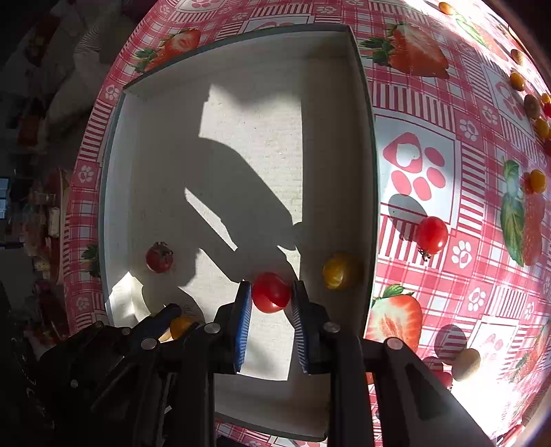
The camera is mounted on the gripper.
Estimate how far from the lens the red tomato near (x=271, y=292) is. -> 11.9 centimeters.
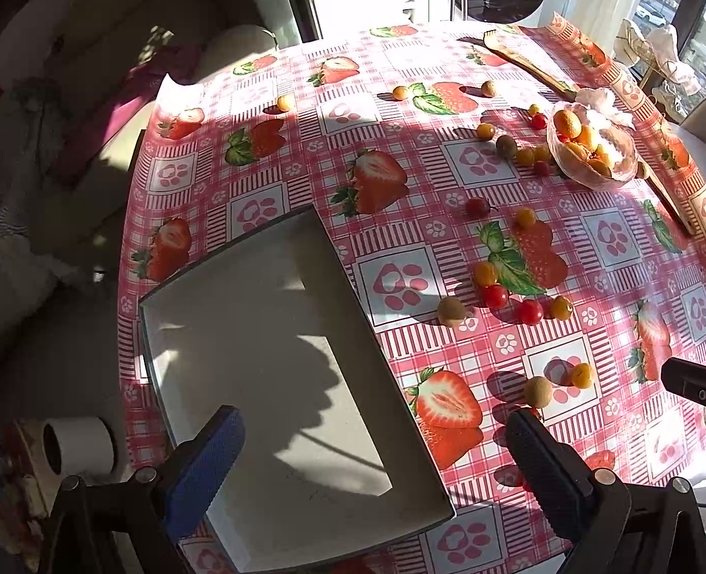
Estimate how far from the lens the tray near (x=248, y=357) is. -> 27.9 centimeters.
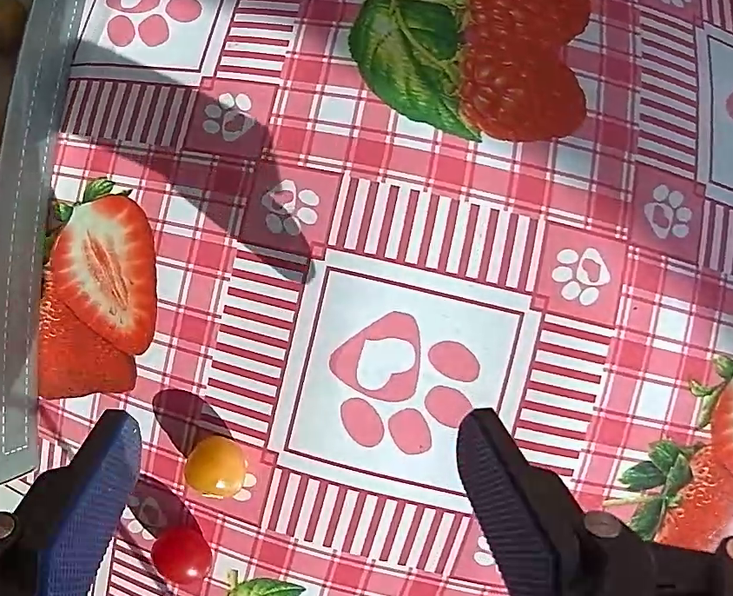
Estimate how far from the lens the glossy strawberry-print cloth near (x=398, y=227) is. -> 17.3 centimeters.
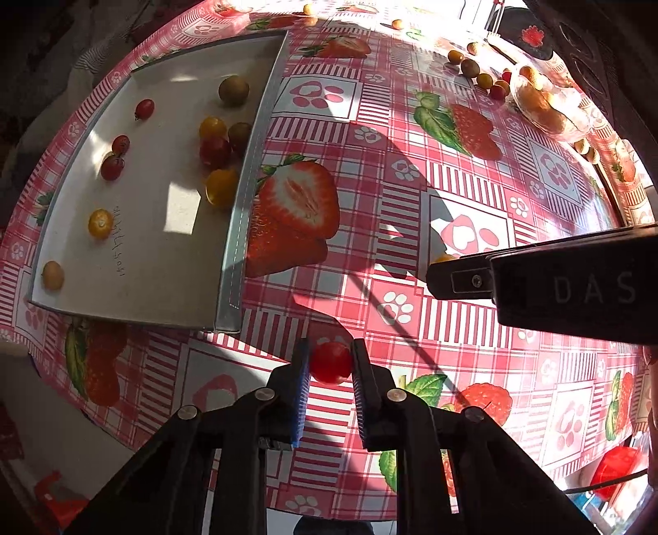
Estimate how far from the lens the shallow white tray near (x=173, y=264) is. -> 13.6 centimeters.
